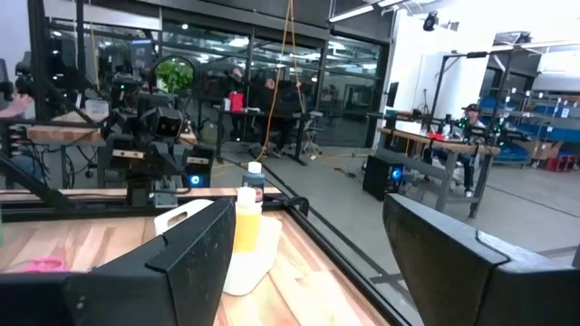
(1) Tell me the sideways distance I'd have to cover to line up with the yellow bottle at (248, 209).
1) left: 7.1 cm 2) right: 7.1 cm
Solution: 1
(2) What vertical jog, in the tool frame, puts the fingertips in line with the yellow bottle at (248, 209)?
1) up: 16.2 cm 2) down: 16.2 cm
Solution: 2
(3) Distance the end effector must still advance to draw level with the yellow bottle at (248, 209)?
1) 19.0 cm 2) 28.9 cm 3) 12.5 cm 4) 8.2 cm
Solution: 2
